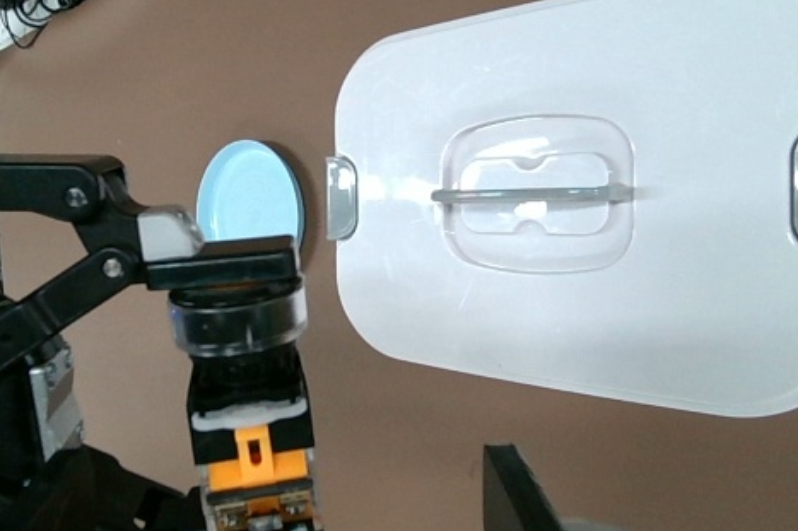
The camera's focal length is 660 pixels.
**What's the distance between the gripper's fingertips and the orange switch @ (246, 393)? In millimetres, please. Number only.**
19

